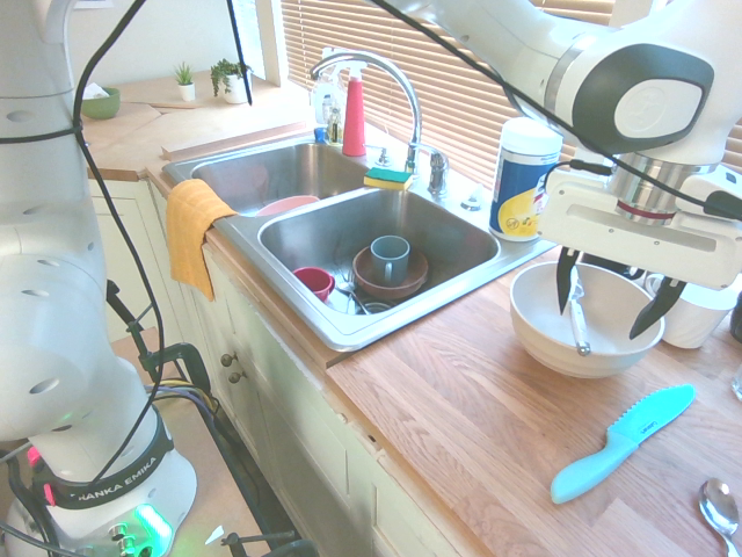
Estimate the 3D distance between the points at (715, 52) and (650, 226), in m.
0.17
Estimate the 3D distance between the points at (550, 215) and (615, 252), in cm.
7.8
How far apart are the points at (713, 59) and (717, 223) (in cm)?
14.7
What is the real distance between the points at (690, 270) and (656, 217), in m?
0.07
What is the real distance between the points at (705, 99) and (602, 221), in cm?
15.3
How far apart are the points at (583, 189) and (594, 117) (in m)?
0.14
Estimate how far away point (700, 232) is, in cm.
44.0
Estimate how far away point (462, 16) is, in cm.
40.0
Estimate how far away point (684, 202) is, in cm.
41.5
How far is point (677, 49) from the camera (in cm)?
34.1
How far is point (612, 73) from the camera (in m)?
0.34
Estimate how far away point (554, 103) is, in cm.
38.5
